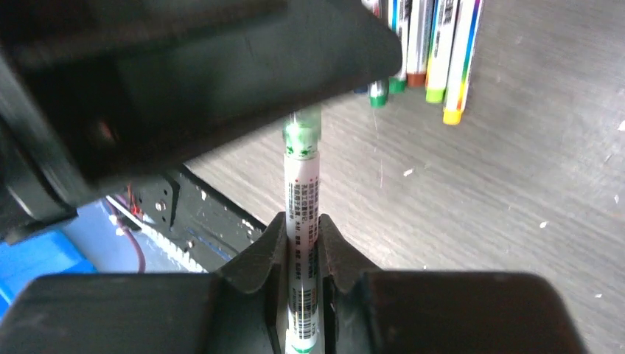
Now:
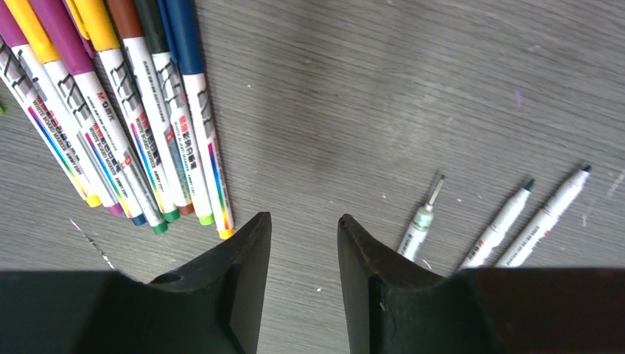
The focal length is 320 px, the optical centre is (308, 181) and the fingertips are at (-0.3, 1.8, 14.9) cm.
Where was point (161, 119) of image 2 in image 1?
out of view
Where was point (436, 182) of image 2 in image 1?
out of view
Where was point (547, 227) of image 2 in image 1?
out of view
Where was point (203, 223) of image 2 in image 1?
[430, 100]
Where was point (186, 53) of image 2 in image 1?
out of view
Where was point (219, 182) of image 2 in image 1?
[471, 46]
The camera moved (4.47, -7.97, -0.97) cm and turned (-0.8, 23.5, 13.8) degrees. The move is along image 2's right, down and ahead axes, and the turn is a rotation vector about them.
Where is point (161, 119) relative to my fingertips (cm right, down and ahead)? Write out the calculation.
Match in image 1: out of view, so can't triangulate
Estimated depth ~ 16.5 cm
Right of the camera = (x - centre x) * depth / focal length = (161 - 308) * 16.5 / 320 = -7.6 cm
Down from the camera = (y - centre y) * depth / focal length = (119 - 181) * 16.5 / 320 = -3.2 cm
Offset = (right, down, depth) - fingertips = (-7.6, -3.2, 16.5) - (-0.3, 1.8, 14.9) = (-7.3, -5.0, 1.6) cm
Is that point where the fingertips would close? no
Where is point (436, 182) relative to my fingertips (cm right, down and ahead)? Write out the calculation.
Match in image 1: out of view, so can't triangulate
Estimated depth ~ 18.3 cm
Right of the camera = (x - centre x) * depth / focal length = (436 - 308) * 18.3 / 320 = 7.3 cm
Down from the camera = (y - centre y) * depth / focal length = (182 - 181) * 18.3 / 320 = 0.1 cm
Offset = (right, down, depth) - fingertips = (7.3, 0.1, 18.3) - (-0.3, 1.8, 14.9) = (7.6, -1.7, 3.4) cm
Is that point where the fingertips would close? no
